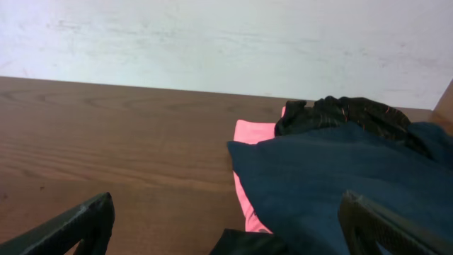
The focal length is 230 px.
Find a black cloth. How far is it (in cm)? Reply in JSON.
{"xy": [238, 243], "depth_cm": 24.5}
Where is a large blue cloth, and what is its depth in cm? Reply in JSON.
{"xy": [298, 169], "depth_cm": 32.0}
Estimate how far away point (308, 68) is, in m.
0.562
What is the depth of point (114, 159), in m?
0.363
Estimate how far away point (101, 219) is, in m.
0.088
